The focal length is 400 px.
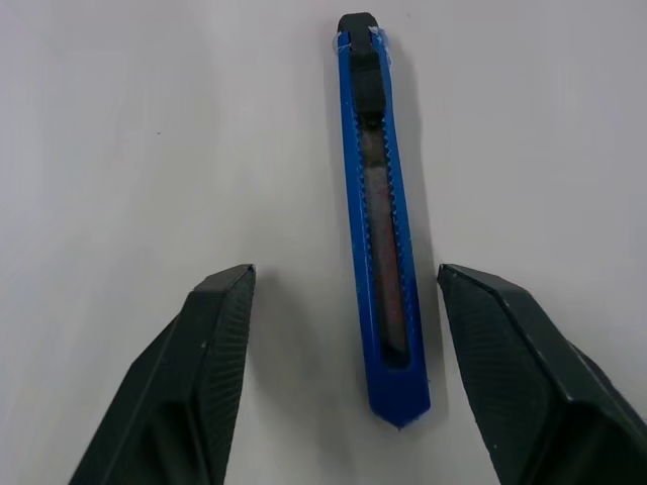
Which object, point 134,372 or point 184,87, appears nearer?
point 134,372

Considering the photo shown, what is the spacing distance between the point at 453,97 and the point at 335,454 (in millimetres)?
100

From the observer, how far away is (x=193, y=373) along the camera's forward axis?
63 millimetres

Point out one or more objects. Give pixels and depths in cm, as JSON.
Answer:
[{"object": "slim blue pen-like cutter", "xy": [379, 221], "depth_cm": 10.2}]

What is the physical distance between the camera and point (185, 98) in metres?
0.119

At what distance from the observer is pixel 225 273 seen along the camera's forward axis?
0.314 feet

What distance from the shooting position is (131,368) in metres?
0.065

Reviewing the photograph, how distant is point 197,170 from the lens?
0.375 feet

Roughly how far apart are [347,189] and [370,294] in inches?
1.12

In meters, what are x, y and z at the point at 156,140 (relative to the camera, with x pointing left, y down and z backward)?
(0.049, -0.030, -0.117)

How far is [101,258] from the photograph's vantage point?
11.1cm

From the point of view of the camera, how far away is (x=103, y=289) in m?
0.109

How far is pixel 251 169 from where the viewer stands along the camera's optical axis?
11.3cm

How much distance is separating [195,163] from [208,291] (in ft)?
0.167

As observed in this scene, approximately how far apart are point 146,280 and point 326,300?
4.9 centimetres

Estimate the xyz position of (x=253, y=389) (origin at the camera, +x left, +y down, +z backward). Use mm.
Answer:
(17, 37, -101)

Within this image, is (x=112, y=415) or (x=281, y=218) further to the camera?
(x=281, y=218)

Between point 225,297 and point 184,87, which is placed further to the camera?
point 184,87
